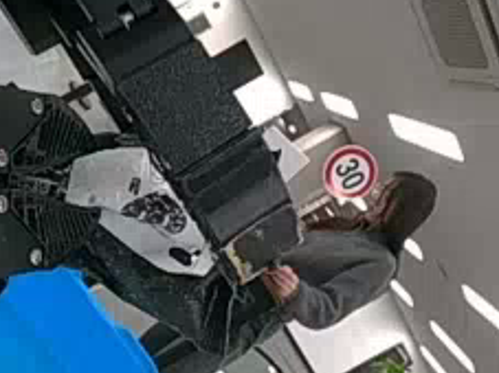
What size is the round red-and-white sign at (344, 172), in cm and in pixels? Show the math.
Real size ≈ 44.1 cm
Edges: (324, 172), (376, 172)
Apparent size = 376 − 324 = 52 px
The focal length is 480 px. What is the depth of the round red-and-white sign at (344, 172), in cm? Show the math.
Depth = focal length × real size ÷ apparent size = 480 × 44.1 ÷ 52 = 407.1 cm
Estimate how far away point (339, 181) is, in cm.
396.9
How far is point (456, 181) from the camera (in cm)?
435.4
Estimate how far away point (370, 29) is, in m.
4.323
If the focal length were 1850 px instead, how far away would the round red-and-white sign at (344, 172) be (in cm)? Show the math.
Depth = focal length × real size ÷ apparent size = 1850 × 44.1 ÷ 52 = 1568.9 cm
